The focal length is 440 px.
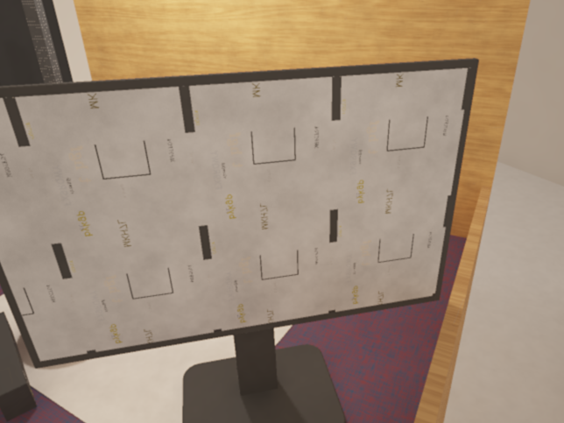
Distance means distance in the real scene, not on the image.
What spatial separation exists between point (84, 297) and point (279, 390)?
0.308 meters

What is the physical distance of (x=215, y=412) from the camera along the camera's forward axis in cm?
61.6

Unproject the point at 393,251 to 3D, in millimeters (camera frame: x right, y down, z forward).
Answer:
(144, 52, 559)

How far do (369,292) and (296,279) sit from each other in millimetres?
106

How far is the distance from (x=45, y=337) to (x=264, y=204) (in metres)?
0.299

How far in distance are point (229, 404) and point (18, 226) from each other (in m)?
0.366

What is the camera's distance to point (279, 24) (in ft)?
3.324

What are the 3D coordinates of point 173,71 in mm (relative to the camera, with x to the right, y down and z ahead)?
(-295, -384, 1215)

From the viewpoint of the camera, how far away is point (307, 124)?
0.461 m

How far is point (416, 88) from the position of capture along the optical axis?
465mm

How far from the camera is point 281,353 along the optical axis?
2.320ft

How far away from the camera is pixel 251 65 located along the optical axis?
1093 millimetres

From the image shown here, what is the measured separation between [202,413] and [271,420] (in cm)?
9.8

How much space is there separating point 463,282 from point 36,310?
1.862 ft

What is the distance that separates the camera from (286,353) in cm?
70.7

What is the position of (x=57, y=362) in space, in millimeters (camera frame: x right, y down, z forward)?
(-270, 181, 538)

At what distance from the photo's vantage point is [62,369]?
71.3 cm

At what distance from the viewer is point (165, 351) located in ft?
2.415
